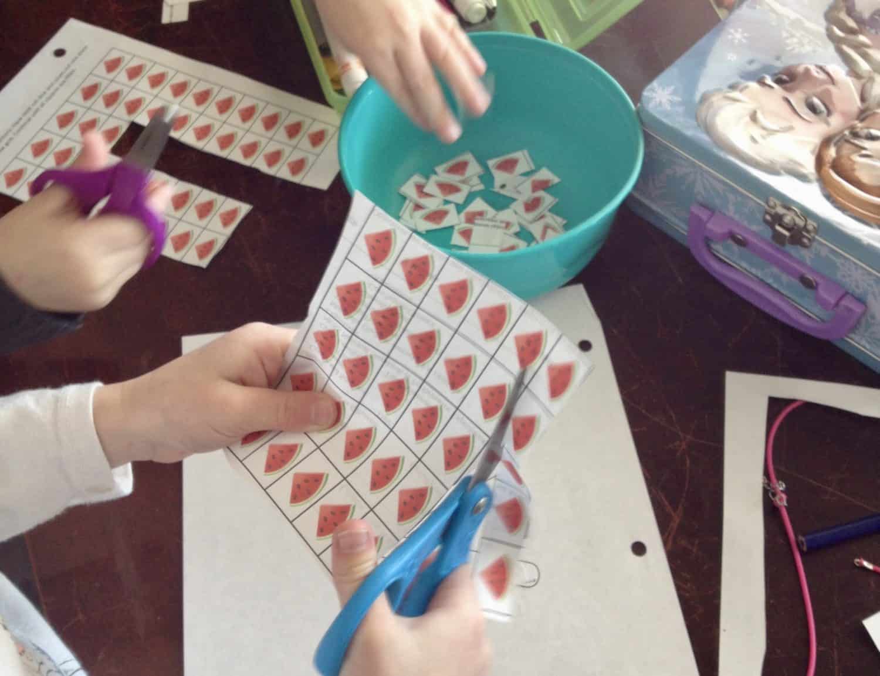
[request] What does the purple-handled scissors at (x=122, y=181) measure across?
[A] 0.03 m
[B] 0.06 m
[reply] B
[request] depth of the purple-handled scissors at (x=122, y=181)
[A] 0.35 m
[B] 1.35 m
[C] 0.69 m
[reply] C
